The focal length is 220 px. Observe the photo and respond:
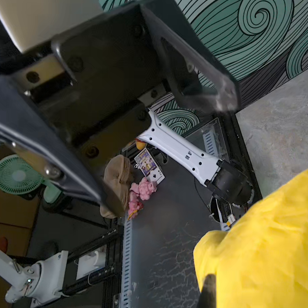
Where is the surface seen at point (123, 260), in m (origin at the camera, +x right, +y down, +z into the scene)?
(-0.088, 0.321, 0.772)

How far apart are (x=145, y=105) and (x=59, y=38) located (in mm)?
59

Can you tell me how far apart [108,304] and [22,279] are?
0.382m

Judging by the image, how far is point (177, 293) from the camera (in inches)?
22.65

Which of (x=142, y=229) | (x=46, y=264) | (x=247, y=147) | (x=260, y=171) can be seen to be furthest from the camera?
(x=46, y=264)

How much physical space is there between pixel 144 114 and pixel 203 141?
0.596 m

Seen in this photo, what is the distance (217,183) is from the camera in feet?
1.535

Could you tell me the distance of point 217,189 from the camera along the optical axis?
1.537 ft

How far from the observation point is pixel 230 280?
0.246ft

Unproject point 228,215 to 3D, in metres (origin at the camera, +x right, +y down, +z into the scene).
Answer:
(0.192, 0.148, 0.551)

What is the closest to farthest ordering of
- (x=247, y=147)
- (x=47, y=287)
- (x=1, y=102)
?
(x=1, y=102), (x=247, y=147), (x=47, y=287)

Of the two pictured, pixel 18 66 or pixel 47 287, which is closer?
pixel 18 66

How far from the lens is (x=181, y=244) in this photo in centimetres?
63.2

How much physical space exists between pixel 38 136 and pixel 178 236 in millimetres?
597

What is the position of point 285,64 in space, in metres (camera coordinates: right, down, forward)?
(0.391, -0.253, 0.607)

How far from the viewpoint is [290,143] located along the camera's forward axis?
1.691 feet

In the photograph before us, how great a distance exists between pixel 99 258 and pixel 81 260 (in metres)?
0.124

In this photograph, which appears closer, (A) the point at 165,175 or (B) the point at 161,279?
(B) the point at 161,279

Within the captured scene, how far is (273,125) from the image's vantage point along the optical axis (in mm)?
573

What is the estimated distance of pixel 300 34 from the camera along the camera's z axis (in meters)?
0.546

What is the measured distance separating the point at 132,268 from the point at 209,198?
1.039ft

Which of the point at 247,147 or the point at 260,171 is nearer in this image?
the point at 260,171

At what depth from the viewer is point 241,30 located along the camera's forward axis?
1.833ft
